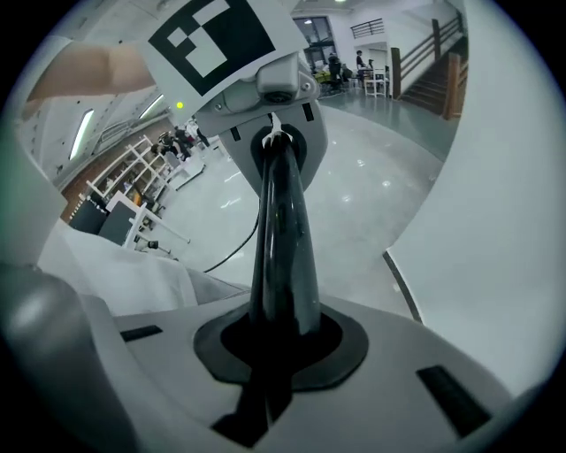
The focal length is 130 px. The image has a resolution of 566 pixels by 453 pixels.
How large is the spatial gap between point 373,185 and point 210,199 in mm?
2310

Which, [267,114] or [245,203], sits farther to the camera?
[245,203]

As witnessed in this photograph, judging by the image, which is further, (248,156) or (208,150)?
(208,150)

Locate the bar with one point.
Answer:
[281, 239]

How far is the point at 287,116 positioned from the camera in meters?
0.10

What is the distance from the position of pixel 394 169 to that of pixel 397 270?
1180 mm

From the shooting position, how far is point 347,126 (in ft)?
6.70

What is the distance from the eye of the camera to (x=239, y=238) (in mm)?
1384

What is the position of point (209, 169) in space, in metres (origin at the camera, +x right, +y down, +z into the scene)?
(-1.851, -1.372, 2.865)

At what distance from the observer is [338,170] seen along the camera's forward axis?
1.47 metres

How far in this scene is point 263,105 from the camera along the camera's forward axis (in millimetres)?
91

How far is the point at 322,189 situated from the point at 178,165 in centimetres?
368.6

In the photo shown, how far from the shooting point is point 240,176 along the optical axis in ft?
6.91

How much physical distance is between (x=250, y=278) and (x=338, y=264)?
2.417 ft

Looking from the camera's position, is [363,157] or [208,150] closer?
[363,157]

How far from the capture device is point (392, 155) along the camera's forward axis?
133.4 cm

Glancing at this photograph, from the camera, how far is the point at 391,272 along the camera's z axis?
2.541 feet

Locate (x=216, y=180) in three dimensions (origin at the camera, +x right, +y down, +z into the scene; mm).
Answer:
(-1329, -864, 2343)
